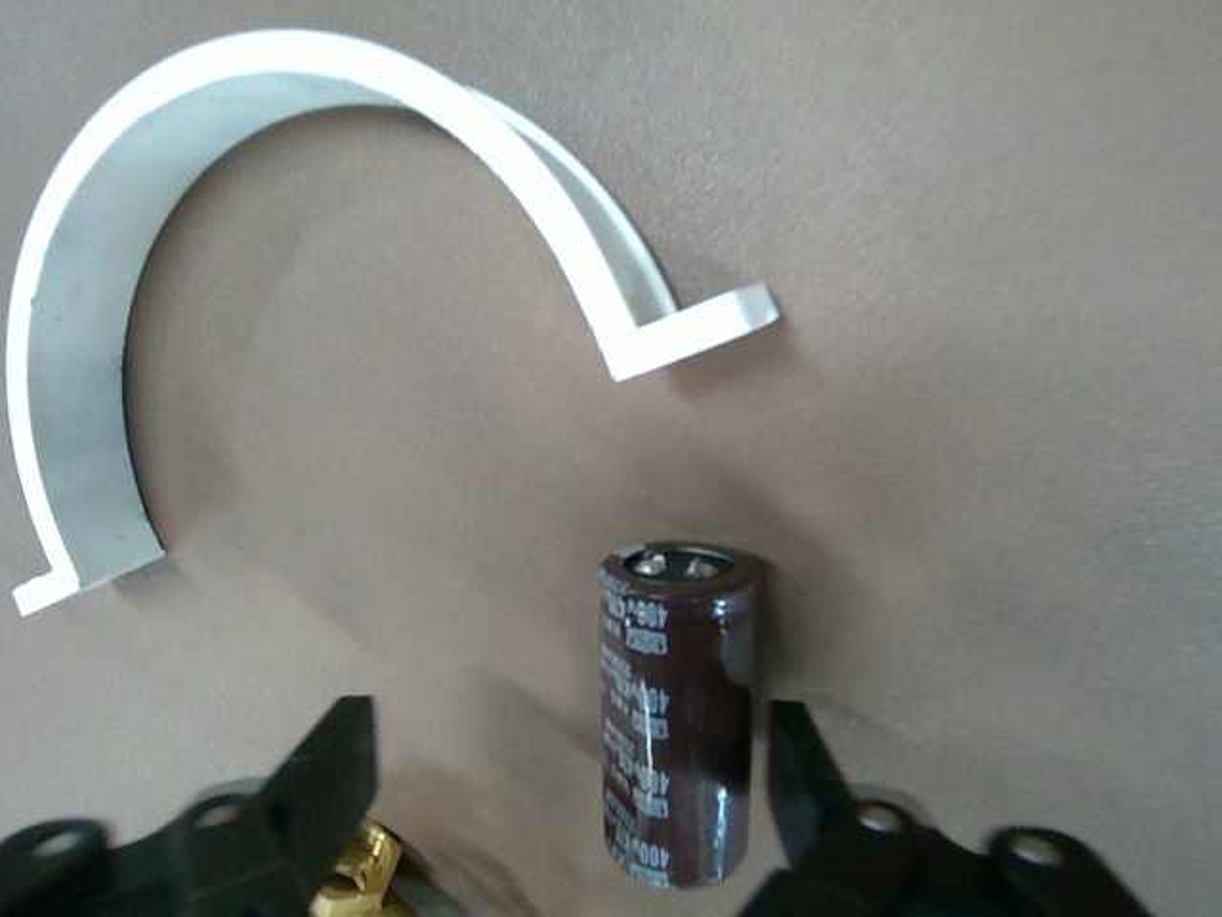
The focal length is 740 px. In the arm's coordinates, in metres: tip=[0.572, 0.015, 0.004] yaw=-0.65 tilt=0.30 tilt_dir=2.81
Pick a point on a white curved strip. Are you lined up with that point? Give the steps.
White curved strip: pixel (289, 107)
Going straight down, the gripper lands at: (584, 724)
Error right in the picture: about -0.061 m
Error up in the picture: about 0.140 m
Picture right, in the arm's axes = (cos(yaw), sin(yaw)) = (cos(-0.65), sin(-0.65)) = (0.796, -0.605)
Picture up, in the arm's axes = (-sin(yaw), cos(yaw)) = (0.605, 0.796)
Move = error right * picture right + error up * picture up = -0.061 * (0.796, -0.605) + 0.140 * (0.605, 0.796) = (0.036, 0.148) m
Target = tip + move = (0.572, 0.015) + (0.036, 0.148) = (0.608, 0.163) m
Distance to move = sqrt(0.036^2 + 0.148^2) = 0.152 m
Lined up (within 0.02 m)? 0.152 >= 0.02, so no
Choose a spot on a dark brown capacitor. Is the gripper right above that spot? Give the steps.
Dark brown capacitor: pixel (678, 717)
Going straight down, the gripper lands at: (584, 724)
Error right in the picture: about 0.029 m
Error up in the picture: about 0.022 m
Picture right, in the arm's axes = (cos(yaw), sin(yaw)) = (cos(-0.65), sin(-0.65)) = (0.796, -0.605)
Picture up, in the arm's axes = (-sin(yaw), cos(yaw)) = (0.605, 0.796)
Move = error right * picture right + error up * picture up = 0.029 * (0.796, -0.605) + 0.022 * (0.605, 0.796) = (0.036, 0.000) m
Target = tip + move = (0.572, 0.015) + (0.036, 0.000) = (0.608, 0.015) m
Distance to move = sqrt(0.036^2 + 0.000^2) = 0.036 m
Lined up (within 0.02 m)? 0.036 >= 0.02, so no
